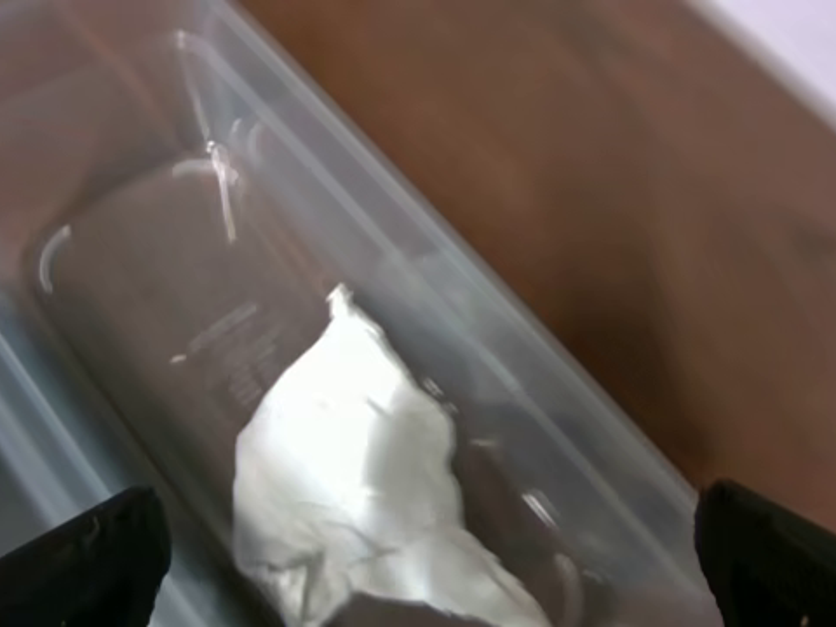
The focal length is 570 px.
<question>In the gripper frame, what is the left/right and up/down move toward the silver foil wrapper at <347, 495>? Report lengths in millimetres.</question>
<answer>Left 30 mm; down 87 mm</answer>
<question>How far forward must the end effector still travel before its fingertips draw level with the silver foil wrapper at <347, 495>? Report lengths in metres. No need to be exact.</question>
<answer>0.10 m</answer>
